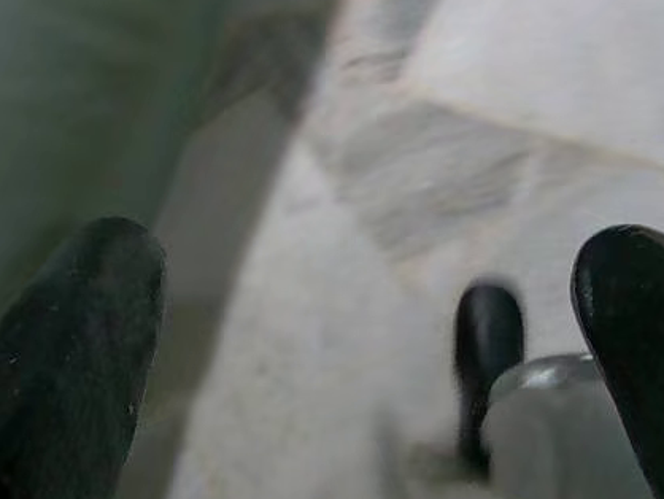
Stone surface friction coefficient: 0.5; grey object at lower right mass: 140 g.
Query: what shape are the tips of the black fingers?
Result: The tips are rounded.
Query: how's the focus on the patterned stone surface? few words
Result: Blurry, soft focus
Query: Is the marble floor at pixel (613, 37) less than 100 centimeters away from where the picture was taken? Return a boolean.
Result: true
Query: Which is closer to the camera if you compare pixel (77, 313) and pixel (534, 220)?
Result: pixel (77, 313)
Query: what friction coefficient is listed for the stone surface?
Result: The stone surface's friction coefficient is listed as 0.5.
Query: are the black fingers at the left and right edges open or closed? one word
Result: Open
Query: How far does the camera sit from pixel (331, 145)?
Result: about 71.3 centimeters
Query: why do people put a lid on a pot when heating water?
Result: A lid traps heat and steam, so the water boils sooner.
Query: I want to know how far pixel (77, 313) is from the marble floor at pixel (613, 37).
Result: about 70.8 centimeters
